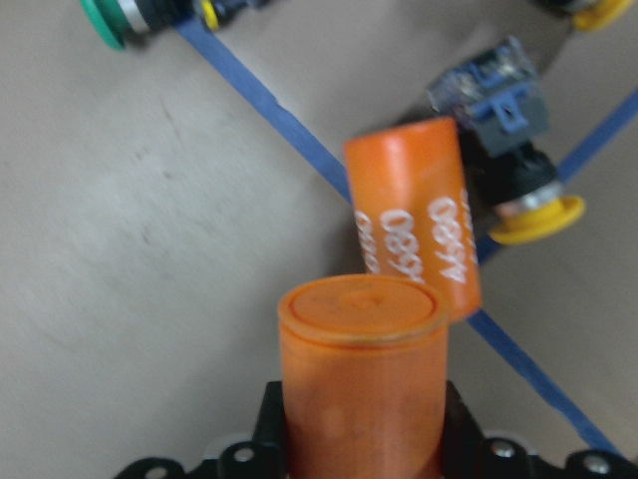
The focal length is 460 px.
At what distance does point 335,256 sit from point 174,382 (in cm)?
10.1

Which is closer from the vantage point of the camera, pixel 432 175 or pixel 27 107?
pixel 432 175

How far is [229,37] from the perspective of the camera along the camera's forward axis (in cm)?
19.8

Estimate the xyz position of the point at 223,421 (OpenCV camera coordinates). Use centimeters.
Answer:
(-5.0, 9.2, 23.5)

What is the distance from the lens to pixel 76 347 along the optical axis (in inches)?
8.70

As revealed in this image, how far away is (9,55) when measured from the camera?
19.4cm

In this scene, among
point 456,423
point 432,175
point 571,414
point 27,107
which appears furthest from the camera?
point 571,414

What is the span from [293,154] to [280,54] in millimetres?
43

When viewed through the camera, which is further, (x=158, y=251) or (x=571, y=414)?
(x=571, y=414)

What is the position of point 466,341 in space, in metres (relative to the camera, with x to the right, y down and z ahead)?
(0.074, 0.051, 0.236)

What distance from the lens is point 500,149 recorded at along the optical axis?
18.2cm

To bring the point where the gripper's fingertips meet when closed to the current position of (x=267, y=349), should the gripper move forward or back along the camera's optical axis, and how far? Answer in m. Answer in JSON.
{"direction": "forward", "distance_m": 0.068}

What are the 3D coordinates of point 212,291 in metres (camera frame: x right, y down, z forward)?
(-0.052, 0.024, 0.221)

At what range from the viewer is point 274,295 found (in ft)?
0.733

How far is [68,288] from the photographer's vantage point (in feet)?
0.706

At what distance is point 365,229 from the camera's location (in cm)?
18.9

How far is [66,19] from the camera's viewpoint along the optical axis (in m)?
0.192

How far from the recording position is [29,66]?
7.68 inches

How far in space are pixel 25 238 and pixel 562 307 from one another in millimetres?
261

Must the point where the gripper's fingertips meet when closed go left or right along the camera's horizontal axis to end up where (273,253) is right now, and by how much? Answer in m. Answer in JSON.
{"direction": "left", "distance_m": 0.035}

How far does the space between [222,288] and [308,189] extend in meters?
0.063

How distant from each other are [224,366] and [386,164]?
0.128 meters

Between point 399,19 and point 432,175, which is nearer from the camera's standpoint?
point 432,175

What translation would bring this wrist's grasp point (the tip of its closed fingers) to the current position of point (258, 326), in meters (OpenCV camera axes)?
(-0.043, -0.016, 0.066)

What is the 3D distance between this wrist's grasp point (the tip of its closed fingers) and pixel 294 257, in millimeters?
82

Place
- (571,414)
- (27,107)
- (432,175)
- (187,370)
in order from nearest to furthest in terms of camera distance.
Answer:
(432,175), (27,107), (187,370), (571,414)

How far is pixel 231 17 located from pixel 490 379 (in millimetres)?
215
